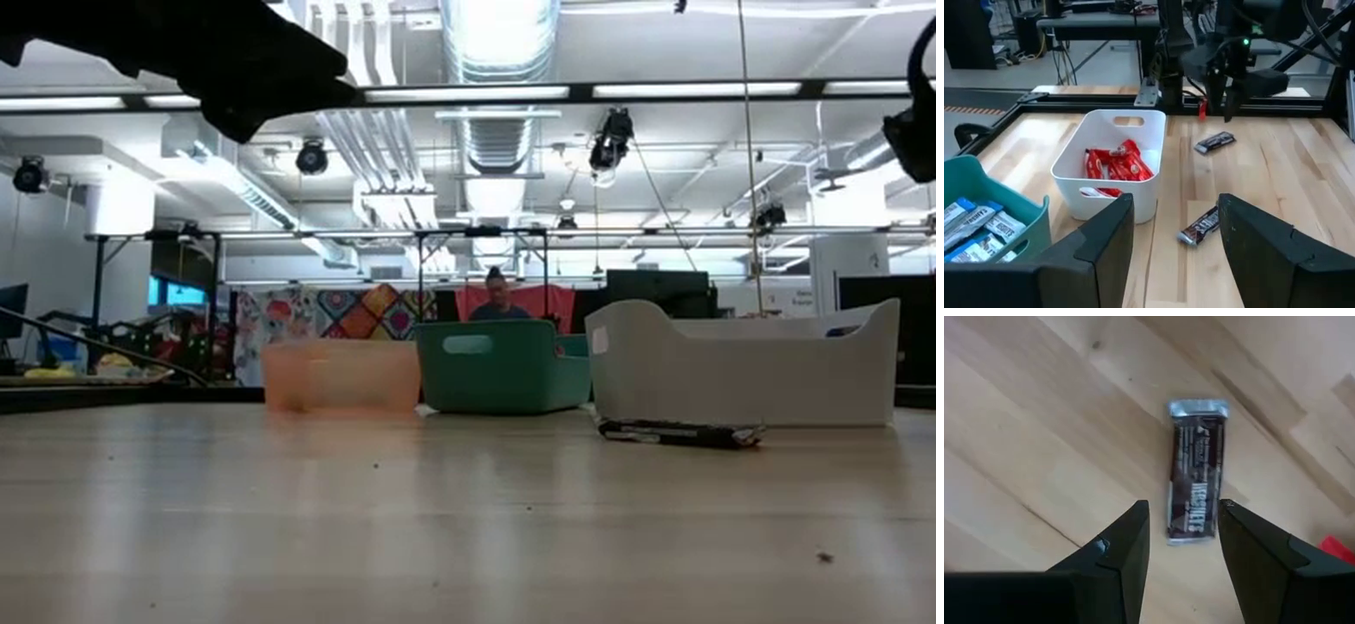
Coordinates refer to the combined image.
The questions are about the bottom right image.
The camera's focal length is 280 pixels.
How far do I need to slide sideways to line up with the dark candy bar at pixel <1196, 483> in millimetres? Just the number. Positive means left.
-7
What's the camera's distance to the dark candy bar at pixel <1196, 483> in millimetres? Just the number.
155
